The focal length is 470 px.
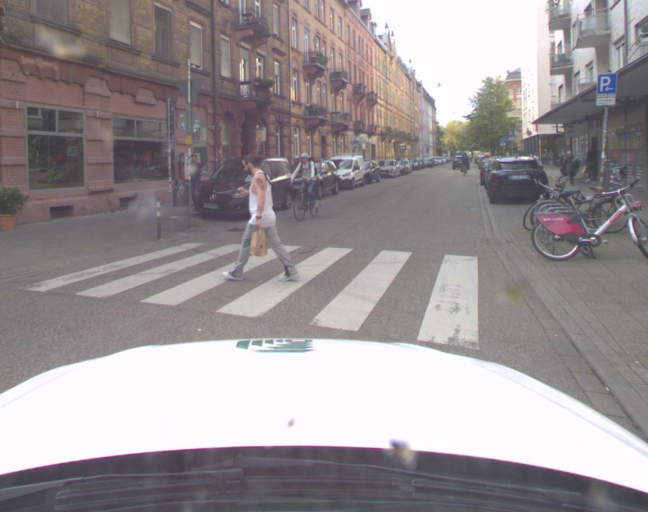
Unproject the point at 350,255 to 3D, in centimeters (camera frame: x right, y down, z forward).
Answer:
(38, -4, 783)

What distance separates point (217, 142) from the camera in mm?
20004

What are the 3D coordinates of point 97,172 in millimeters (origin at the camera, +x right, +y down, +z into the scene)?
(-6940, -2433, 13312)

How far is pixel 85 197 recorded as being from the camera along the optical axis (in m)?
13.0

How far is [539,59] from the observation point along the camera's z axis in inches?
1724

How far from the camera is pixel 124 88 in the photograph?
14.1 meters

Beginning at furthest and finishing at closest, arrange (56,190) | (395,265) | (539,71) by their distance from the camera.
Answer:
1. (539,71)
2. (56,190)
3. (395,265)

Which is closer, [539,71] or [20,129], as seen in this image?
[20,129]

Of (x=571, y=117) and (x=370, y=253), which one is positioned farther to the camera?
(x=571, y=117)

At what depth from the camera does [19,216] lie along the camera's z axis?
10883 mm

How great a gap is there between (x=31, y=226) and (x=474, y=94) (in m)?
65.5

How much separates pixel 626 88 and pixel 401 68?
6193 cm

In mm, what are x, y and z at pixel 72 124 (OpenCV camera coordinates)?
(-7568, -3772, 12762)

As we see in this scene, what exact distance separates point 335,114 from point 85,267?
3410 centimetres

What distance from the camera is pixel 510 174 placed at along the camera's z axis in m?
16.1

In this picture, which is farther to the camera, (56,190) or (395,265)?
(56,190)

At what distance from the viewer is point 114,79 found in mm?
13707

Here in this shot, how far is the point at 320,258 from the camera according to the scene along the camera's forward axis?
7577 millimetres

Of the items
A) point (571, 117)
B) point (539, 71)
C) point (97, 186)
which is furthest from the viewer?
point (539, 71)

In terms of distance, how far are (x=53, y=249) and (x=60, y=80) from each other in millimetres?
6070

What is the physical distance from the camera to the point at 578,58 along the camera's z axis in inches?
1019

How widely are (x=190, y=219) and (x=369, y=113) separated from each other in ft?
138

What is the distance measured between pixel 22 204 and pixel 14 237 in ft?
4.67
